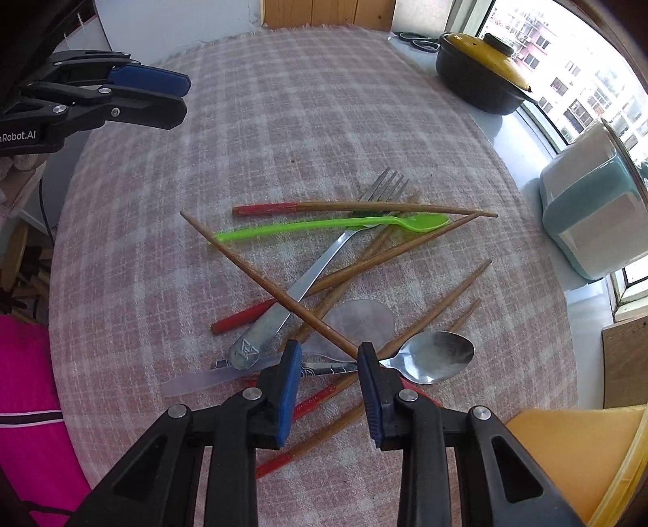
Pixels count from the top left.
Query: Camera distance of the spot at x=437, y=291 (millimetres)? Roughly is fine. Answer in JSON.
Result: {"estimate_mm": 192}
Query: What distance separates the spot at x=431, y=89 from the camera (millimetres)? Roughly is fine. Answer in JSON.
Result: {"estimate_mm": 281}
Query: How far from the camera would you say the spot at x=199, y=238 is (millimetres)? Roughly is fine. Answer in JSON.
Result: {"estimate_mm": 189}
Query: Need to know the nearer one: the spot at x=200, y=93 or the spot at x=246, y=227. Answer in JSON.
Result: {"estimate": "spot at x=246, y=227"}
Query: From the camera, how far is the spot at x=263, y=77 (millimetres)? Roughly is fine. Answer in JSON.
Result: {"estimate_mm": 257}
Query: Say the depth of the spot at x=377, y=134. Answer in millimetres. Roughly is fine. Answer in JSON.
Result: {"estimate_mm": 234}
